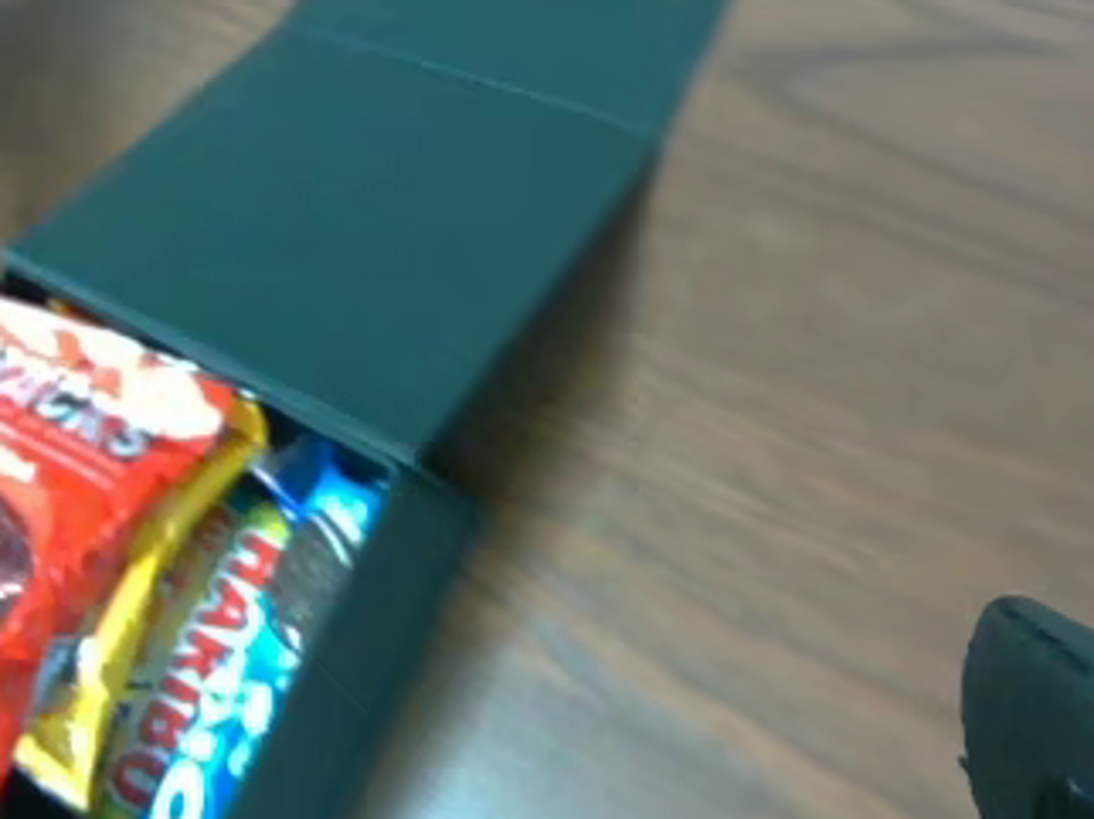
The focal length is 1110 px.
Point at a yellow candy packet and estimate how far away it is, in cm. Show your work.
Location: (93, 664)
Endpoints: (42, 785), (205, 457)
Span in pixels = √((205 - 42)² + (785 - 457)²) = 366 px
Physical span ≈ 13.0 cm
Depth = focal length · physical span / span in pixels = 1110 · 13.0 / 366 = 39.4 cm
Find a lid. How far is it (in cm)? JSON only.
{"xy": [334, 236], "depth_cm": 42.3}
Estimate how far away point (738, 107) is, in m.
0.439
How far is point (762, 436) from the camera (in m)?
0.390
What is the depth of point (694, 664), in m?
0.372
